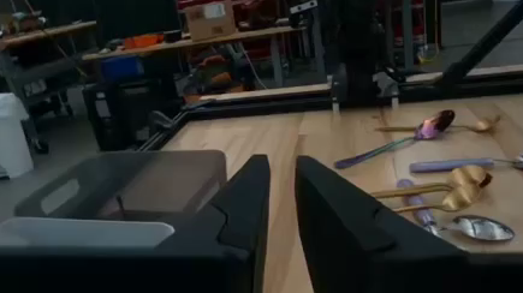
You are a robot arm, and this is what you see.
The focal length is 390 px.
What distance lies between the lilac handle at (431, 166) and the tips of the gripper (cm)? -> That's about 43.5 cm.
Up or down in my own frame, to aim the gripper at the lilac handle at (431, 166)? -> It's down.
